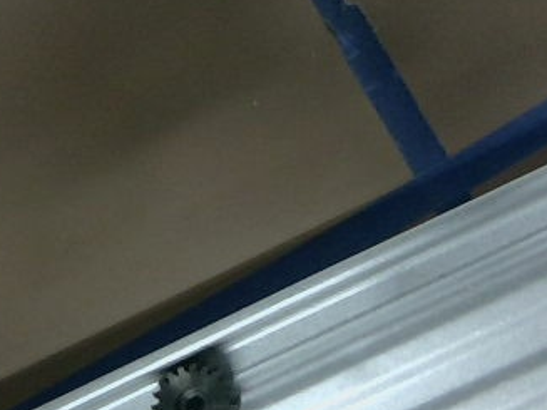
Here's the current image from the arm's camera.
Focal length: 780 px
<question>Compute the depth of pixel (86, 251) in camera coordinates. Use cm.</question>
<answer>About 20.8 cm.</answer>
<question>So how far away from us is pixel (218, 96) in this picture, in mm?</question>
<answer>About 207 mm.</answer>
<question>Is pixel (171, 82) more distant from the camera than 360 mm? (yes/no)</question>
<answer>No.</answer>
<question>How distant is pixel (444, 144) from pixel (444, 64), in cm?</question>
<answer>About 2.1 cm.</answer>
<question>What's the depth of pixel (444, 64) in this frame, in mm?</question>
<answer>About 207 mm.</answer>
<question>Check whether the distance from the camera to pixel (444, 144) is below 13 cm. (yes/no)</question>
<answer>No.</answer>
